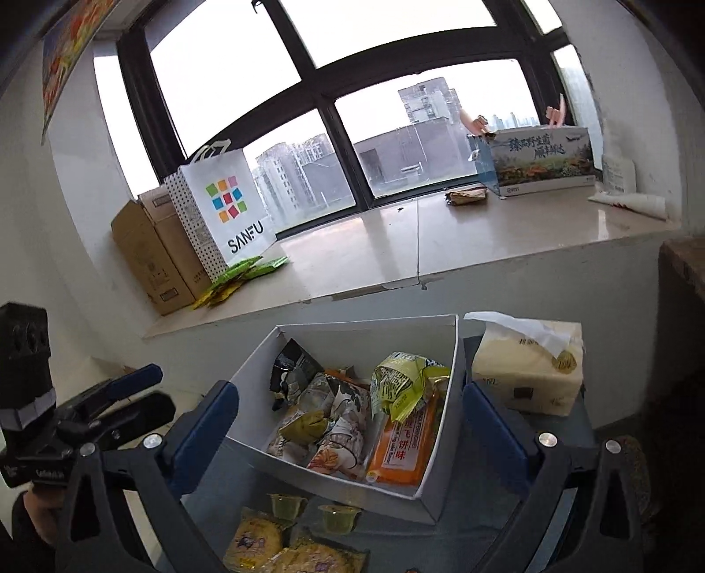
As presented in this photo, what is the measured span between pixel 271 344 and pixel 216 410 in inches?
13.32

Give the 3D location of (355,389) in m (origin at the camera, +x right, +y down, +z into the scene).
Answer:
(0.011, 0.113, 0.351)

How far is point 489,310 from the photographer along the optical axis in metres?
0.369

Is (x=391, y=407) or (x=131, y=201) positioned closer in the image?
(x=391, y=407)

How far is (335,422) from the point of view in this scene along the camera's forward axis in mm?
301

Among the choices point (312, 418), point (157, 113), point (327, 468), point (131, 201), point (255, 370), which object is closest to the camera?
point (327, 468)

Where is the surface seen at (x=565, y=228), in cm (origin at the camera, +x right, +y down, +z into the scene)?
(35.6, -12.4, 32.3)

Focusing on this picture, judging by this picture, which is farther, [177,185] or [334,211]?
[334,211]

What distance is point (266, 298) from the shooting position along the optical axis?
528 mm

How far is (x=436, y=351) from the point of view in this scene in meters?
0.327

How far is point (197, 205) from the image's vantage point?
673 mm

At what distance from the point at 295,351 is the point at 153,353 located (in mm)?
673

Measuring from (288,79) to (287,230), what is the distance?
1.946 ft

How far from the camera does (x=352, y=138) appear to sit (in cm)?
77.8

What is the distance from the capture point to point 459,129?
0.675 metres

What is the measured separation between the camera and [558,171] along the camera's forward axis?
44.0cm

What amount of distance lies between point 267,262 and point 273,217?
404mm
